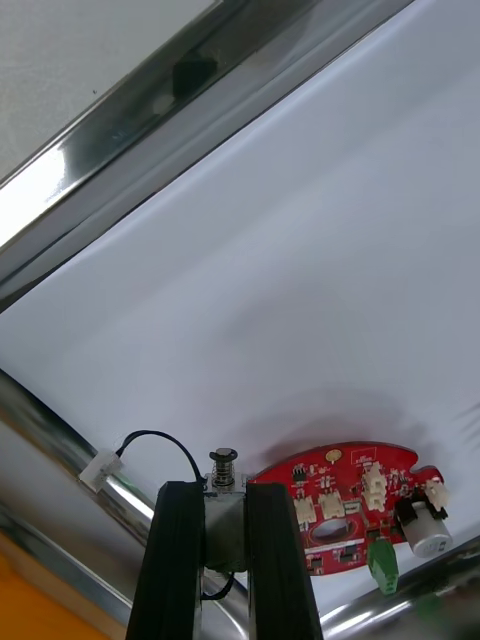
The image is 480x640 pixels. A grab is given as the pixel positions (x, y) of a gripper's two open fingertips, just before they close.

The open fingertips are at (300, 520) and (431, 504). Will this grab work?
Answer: No

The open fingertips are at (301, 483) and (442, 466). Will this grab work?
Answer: Yes

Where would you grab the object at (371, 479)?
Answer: [[322, 485], [420, 475]]

